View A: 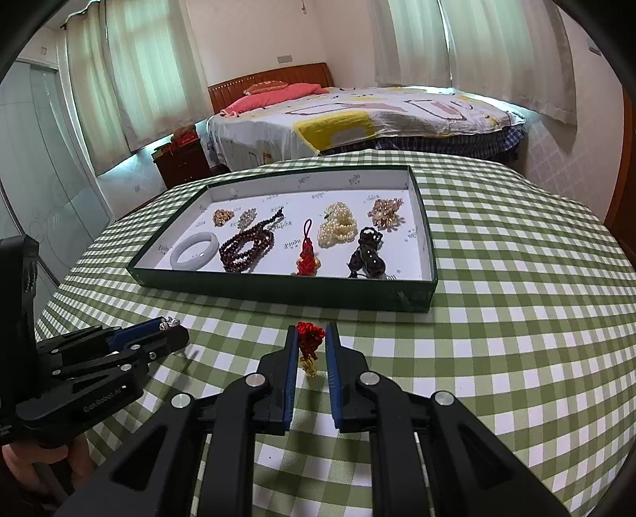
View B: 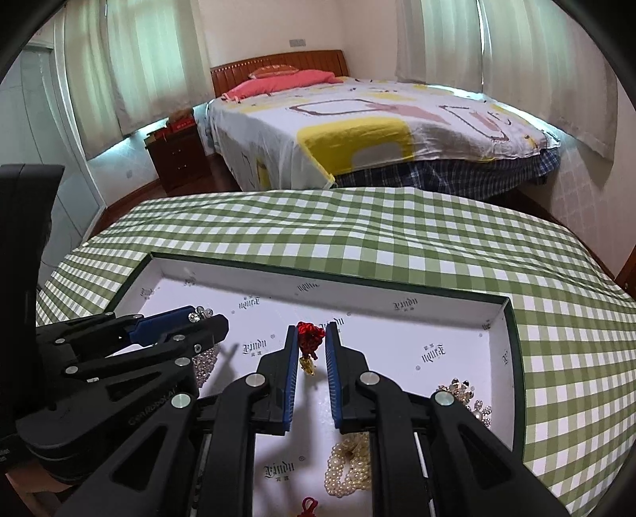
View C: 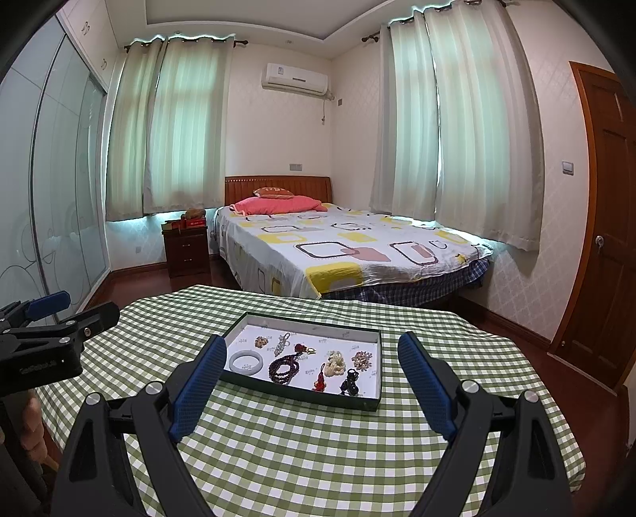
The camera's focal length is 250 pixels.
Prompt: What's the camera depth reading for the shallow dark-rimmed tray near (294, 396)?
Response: 14.5 in

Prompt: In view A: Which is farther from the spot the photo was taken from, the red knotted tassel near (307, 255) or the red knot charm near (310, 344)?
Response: The red knotted tassel

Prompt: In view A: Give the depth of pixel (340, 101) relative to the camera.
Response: 31.8 in

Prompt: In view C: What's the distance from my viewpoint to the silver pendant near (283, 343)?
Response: 20.7 in

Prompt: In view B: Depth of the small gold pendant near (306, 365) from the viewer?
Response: 5.3 in

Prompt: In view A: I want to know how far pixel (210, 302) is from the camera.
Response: 8.6 in

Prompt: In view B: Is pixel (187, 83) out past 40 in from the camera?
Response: Yep

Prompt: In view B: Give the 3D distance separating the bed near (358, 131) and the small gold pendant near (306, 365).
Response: 14.3 in

